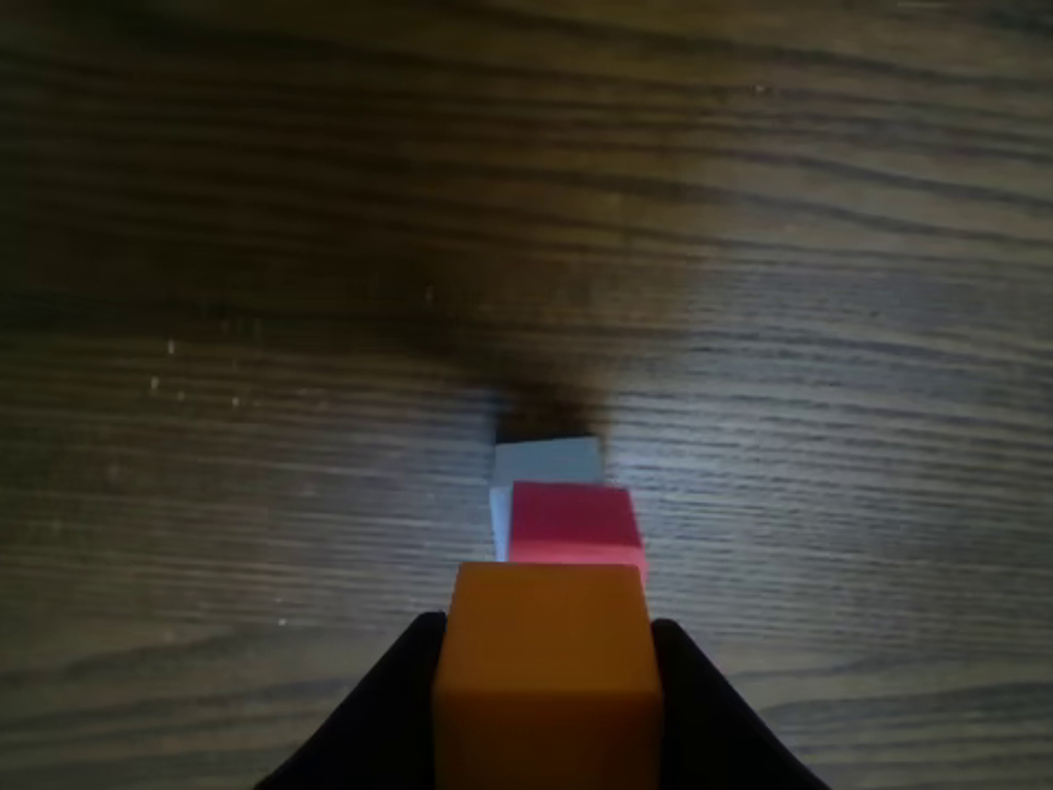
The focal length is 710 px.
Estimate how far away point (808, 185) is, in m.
0.164
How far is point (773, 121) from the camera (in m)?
0.160
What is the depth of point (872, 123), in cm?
16.0
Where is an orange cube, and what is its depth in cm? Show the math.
Pixel: (545, 694)
Endpoints: (437, 676), (657, 676)
Apparent size = 657 - 437 = 220 px
Physical size ≈ 2.4 cm
Distance = focal length × physical size / apparent size = 710 × 2.4 / 220 = 7.7 cm
